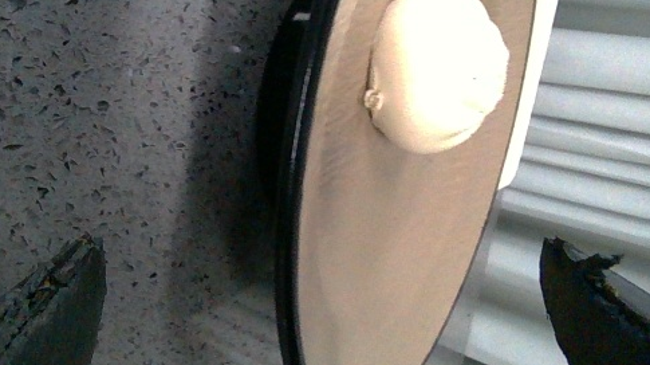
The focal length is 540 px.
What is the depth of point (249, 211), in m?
0.181
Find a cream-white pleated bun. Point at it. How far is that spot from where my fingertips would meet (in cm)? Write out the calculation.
Where the fingertips would meet: at (310, 254), depth: about 10.0 cm
Cream-white pleated bun: at (438, 63), depth: about 16.3 cm
Forward = object depth - fingertip depth = 16.3 - 10.0 = 6.3 cm
Right of the fingertips: about 4.4 cm
Down from the fingertips: about -4.4 cm
Total distance = sqrt(forward^2 + right^2 + down^2) = sqrt(6.3^2 + 4.4^2 + (-4.4)^2) = 8.9 cm
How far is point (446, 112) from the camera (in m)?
0.167
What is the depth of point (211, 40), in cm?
14.7
